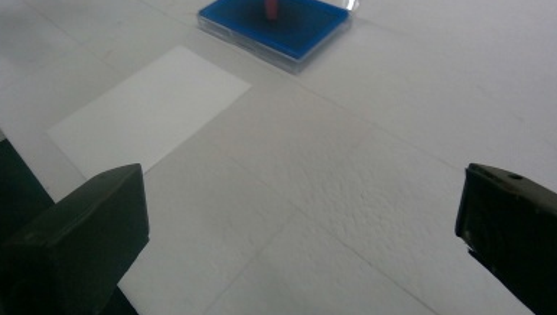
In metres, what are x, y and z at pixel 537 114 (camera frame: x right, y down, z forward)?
(0.197, -0.032, 0.240)

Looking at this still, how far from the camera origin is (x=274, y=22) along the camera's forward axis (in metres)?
0.30

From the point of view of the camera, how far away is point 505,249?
76 mm

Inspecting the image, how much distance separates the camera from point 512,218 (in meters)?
0.07

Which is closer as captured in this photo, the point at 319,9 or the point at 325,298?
the point at 325,298

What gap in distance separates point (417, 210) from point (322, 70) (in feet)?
0.48

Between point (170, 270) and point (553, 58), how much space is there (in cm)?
35.1

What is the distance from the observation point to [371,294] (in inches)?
6.88

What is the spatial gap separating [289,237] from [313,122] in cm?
9.6

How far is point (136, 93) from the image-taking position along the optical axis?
11.12 inches

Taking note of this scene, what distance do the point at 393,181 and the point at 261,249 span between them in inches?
3.89

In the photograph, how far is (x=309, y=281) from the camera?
0.591ft

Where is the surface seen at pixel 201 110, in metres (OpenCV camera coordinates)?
(-0.065, -0.040, 0.263)

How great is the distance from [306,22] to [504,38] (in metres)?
0.18

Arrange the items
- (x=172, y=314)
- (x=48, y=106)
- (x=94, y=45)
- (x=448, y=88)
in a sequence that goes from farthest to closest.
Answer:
(x=94, y=45) → (x=48, y=106) → (x=448, y=88) → (x=172, y=314)

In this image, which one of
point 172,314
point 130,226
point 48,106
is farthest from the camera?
point 48,106

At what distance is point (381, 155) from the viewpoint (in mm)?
227

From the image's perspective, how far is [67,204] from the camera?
68 millimetres

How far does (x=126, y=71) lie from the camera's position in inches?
11.88

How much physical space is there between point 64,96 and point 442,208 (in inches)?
12.99

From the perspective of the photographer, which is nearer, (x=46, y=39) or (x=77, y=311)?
(x=77, y=311)

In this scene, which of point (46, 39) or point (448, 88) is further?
point (46, 39)

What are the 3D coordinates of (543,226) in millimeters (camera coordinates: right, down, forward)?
(56, 14, 67)
